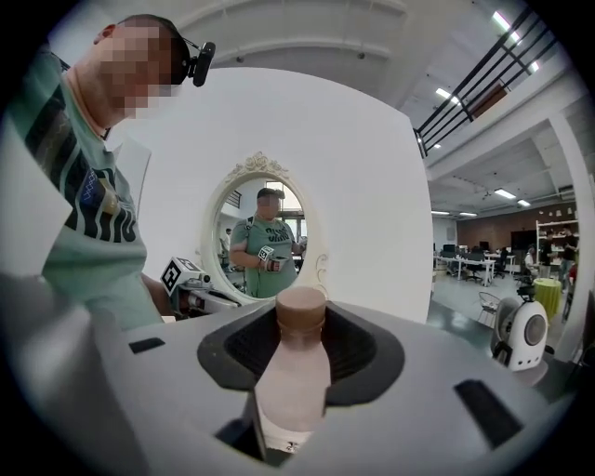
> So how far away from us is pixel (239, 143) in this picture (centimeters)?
61.3
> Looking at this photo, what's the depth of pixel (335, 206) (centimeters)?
59.8
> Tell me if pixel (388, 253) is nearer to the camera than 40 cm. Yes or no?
No.
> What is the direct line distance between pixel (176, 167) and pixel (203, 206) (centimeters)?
37.4
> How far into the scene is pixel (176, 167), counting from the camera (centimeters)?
63.1
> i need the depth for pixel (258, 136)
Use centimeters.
61.2
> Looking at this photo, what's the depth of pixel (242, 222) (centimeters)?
64.2
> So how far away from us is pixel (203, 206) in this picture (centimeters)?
60.7
